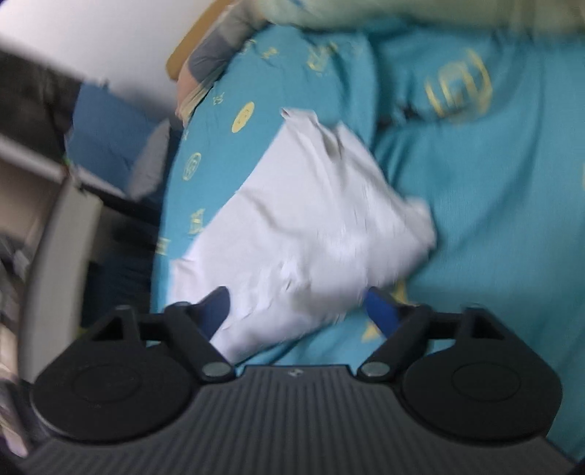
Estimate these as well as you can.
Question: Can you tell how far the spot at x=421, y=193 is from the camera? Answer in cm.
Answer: 21.1 cm

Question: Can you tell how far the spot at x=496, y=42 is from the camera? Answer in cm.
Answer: 17.1 cm

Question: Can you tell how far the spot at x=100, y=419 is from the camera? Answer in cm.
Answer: 3.2 cm

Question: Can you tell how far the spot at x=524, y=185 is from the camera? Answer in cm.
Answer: 14.5 cm

